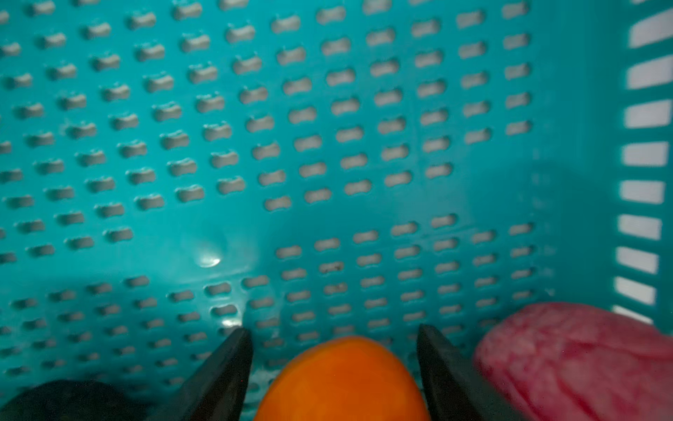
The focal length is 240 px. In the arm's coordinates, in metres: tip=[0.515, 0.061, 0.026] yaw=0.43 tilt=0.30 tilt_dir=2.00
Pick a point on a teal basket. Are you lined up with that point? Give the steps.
Teal basket: at (307, 171)
Going straight down, the gripper lands at: (329, 338)
Error right in the image ~ -0.008 m
Error up in the image ~ 0.062 m
Image right, in the arm's axes = (cos(yaw), sin(yaw)) = (cos(0.43), sin(0.43)) = (0.909, 0.417)
Image up, in the arm's axes = (-sin(yaw), cos(yaw)) = (-0.417, 0.909)
Move = error right * image right + error up * image up = -0.008 * (0.909, 0.417) + 0.062 * (-0.417, 0.909) = (-0.033, 0.053) m
New position = tip + move = (0.515, 0.061) + (-0.033, 0.053) = (0.482, 0.114) m
Distance to move = sqrt((-0.033)**2 + 0.053**2) = 0.062 m
Lined up (within 0.02 m)? 0.062 >= 0.02, so no
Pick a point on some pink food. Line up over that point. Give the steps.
Pink food: at (576, 363)
Going straight down, the gripper lands at: (329, 338)
Error right in the image ~ 0.067 m
Error up in the image ~ 0.014 m (measured parallel to the ground, though from here the point appears below the landing spot)
Image right, in the arm's axes = (cos(yaw), sin(yaw)) = (cos(0.43), sin(0.43)) = (0.909, 0.417)
Image up, in the arm's axes = (-sin(yaw), cos(yaw)) = (-0.417, 0.909)
Move = error right * image right + error up * image up = 0.067 * (0.909, 0.417) + 0.014 * (-0.417, 0.909) = (0.055, 0.041) m
New position = tip + move = (0.515, 0.061) + (0.055, 0.041) = (0.570, 0.102) m
Distance to move = sqrt(0.055**2 + 0.041**2) = 0.069 m
Lined up before the move (within 0.02 m)? 0.069 >= 0.02, so no
